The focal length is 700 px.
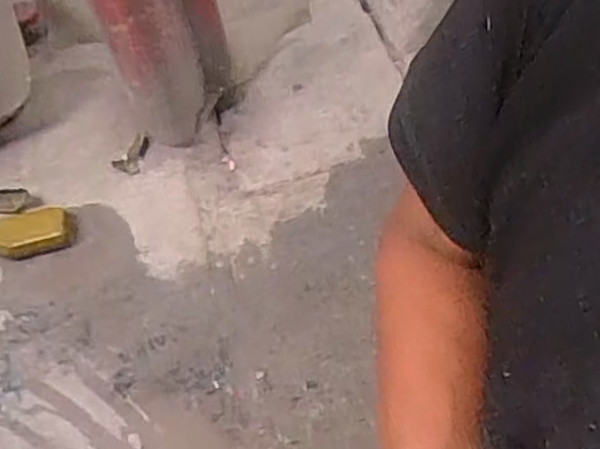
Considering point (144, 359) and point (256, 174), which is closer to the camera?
point (144, 359)

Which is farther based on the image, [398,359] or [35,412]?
[35,412]

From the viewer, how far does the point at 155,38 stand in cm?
154.1

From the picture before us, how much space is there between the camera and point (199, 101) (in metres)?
1.799

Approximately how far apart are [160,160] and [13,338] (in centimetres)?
54.1

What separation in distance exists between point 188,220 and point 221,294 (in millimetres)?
217

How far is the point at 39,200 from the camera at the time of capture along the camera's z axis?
5.555 feet

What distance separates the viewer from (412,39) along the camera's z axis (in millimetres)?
2151

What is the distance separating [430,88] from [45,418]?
130.5 centimetres

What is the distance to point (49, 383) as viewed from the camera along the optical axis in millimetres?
1472

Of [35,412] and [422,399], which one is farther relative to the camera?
[35,412]

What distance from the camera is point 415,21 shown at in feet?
7.080

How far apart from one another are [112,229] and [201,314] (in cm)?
33.6

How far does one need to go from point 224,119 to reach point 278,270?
49.5 centimetres

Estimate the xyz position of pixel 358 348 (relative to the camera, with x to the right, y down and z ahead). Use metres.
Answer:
(0.124, 0.261, 1.475)

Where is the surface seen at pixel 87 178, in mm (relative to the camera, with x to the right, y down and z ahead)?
(-537, -117, 1764)

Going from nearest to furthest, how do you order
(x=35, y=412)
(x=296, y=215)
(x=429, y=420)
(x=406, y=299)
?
(x=429, y=420) < (x=406, y=299) < (x=35, y=412) < (x=296, y=215)

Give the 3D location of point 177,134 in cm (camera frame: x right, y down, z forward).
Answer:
(-30.8, -22.6, 175.8)

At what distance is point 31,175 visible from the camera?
1738 millimetres

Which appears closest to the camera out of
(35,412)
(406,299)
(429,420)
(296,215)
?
(429,420)

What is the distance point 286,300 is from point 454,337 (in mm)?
1186

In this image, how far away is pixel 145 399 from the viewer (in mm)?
1430

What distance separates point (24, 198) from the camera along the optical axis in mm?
1683
